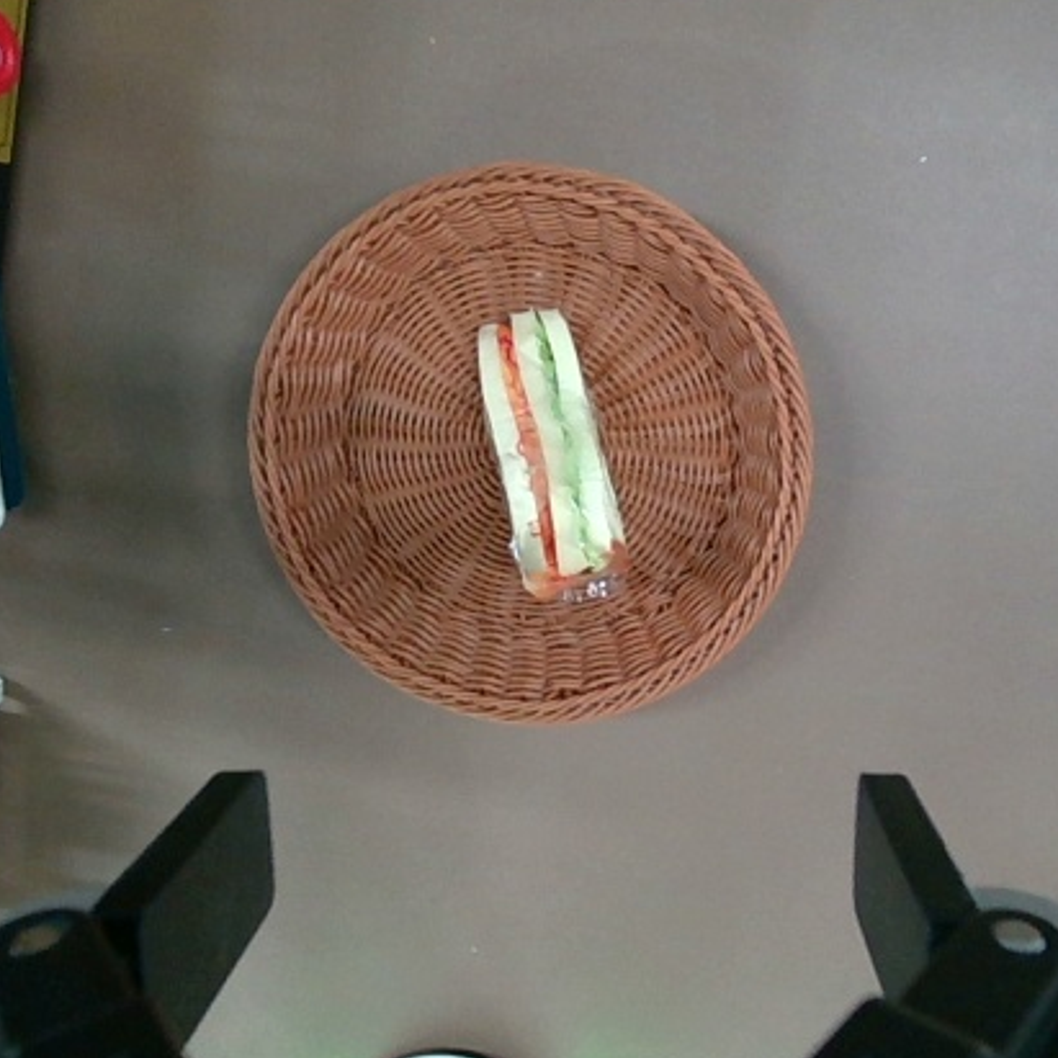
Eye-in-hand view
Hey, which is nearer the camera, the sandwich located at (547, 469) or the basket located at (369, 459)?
The sandwich.
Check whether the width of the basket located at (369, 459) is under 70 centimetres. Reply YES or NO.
YES.
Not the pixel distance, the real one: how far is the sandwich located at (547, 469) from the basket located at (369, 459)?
14.5 centimetres.
